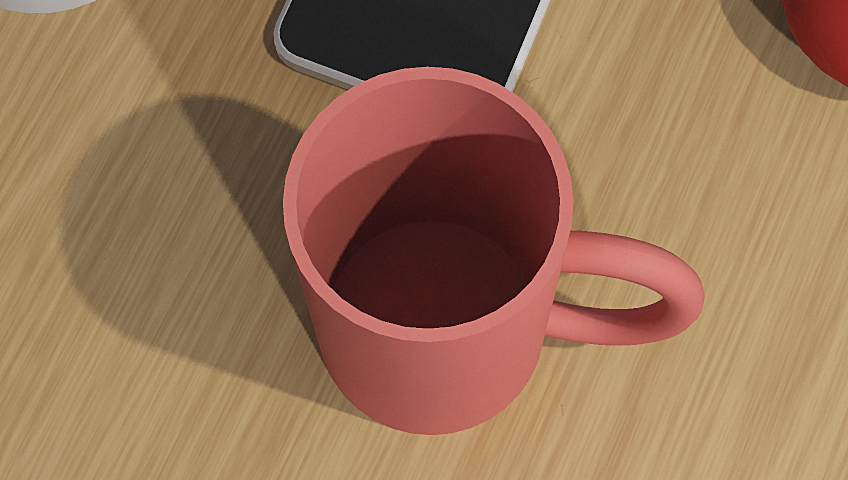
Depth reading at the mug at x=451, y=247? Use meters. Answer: 0.476
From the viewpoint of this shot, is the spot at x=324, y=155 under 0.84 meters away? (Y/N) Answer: Y.
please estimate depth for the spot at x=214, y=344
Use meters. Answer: 0.472
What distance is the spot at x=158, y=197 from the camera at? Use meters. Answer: 0.485
